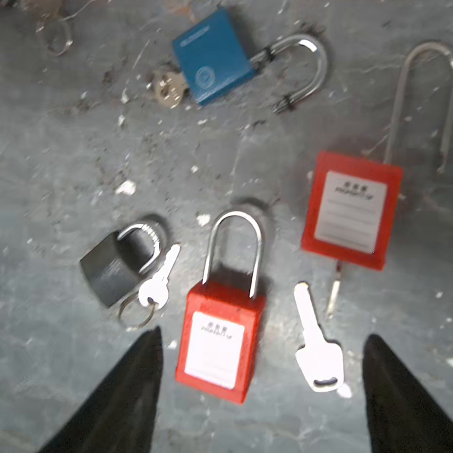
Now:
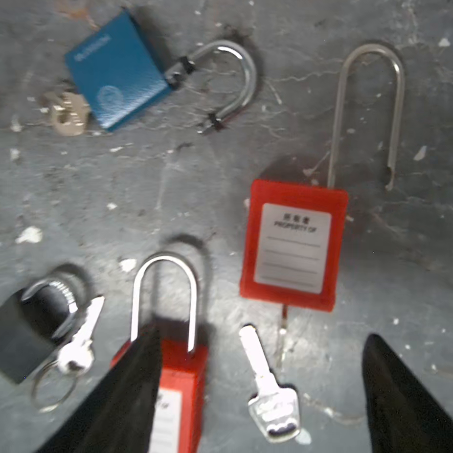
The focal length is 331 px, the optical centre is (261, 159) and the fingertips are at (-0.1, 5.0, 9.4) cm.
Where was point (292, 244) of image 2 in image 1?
[350, 208]
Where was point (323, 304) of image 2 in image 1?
[374, 263]
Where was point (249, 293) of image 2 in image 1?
[309, 247]
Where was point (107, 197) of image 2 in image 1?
[191, 161]
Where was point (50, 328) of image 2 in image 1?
[137, 265]
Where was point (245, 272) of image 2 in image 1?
[307, 228]
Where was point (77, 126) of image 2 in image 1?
[174, 100]
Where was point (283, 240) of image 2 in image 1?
[342, 204]
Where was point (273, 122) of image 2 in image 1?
[338, 107]
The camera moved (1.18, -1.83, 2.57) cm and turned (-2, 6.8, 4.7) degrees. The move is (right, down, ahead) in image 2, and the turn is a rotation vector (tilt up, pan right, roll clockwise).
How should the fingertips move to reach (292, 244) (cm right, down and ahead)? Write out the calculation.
Match in image 1: (350, 208)
Lens distortion: small
With the camera's turn undone = (350, 208) rotated by (2, -6.8, -4.7) degrees = (312, 190)
Parallax in y = 190 − 244 = -54 px
Pixels from centre = 190 − 159 = 31 px
Depth = (focal length × move down − pixels from centre × move ahead) ÷ parallax = (331 × (-1.83) − 31 × 2.57) ÷ (-54) = (-605.73 − 79.67) ÷ (-54) = -685.4 ÷ (-54) = 12.7 cm
Right of the camera ≈ 1.2 cm
Down from the camera ≈ 3.0 cm
Offset = (right, down, depth) − fingertips = (1.2, 3.0, 12.7) − (-0.1, 5.0, 9.4) = (1.3, -2.0, 3.3) cm
Between the fingers? no
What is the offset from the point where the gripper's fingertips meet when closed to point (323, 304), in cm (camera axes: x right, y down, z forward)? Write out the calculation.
Match in image 1: (374, 263)
Lens distortion: small
With the camera's turn undone = (374, 263) rotated by (2, -6.8, -4.7) degrees = (338, 240)
Parallax in y = 240 − 304 = -64 px
Pixels from centre = 240 − 159 = 81 px
Depth = (focal length × move down − pixels from centre × move ahead) ÷ parallax = (331 × (-1.83) − 81 × 2.57) ÷ (-64) = (-605.73 − 208.17) ÷ (-64) = -813.9 ÷ (-64) = 12.7 cm
Right of the camera ≈ 2.4 cm
Down from the camera ≈ 5.2 cm
Offset = (right, down, depth) − fingertips = (2.4, 5.2, 12.7) − (-0.1, 5.0, 9.4) = (2.5, 0.2, 3.3) cm
Between the fingers? no
